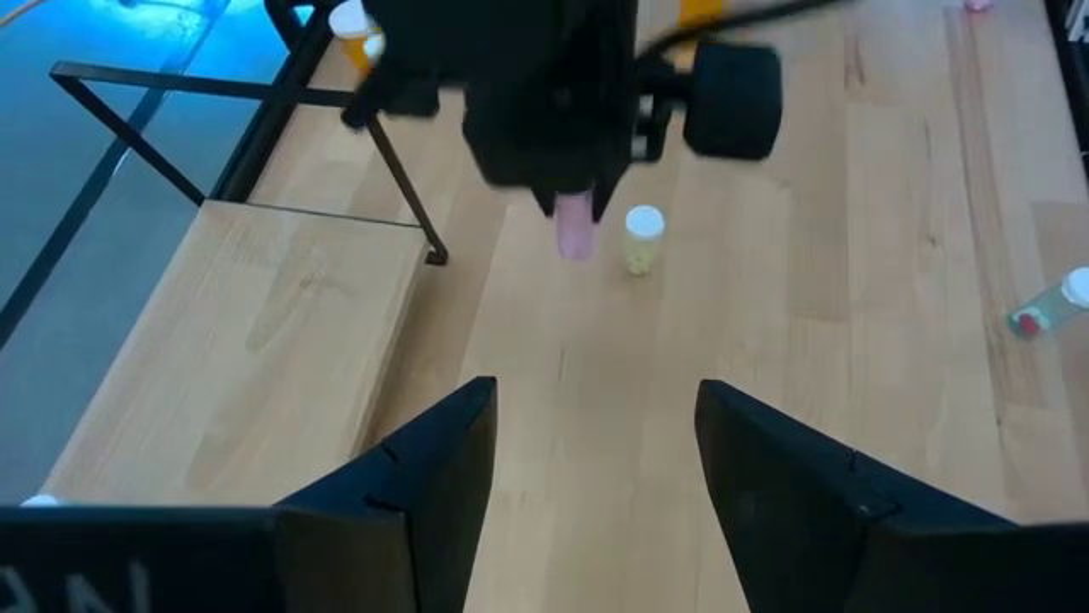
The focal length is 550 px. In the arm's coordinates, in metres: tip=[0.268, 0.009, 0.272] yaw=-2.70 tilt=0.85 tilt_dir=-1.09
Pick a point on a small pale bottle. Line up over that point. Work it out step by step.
Small pale bottle: pixel (644, 222)
Going straight down, the gripper lands at: (588, 548)
Error right in the image ≈ 0.046 m
Error up in the image ≈ 0.206 m
Image right, in the arm's axes = (cos(yaw), sin(yaw)) = (cos(-2.70), sin(-2.70)) = (-0.904, -0.427)
Image up, in the arm's axes = (-sin(yaw), cos(yaw)) = (0.427, -0.904)
Move = error right × image right + error up × image up = 0.046 × (-0.904, -0.427) + 0.206 × (0.427, -0.904) = (0.046, -0.206) m
Target = tip + move = (0.268, 0.009) + (0.046, -0.206) = (0.314, -0.197) m
Distance to move = √(0.046² + (-0.206)²) = 0.211 m
Lined up before moving (within 0.02 m)? 0.211 ≥ 0.02, so no
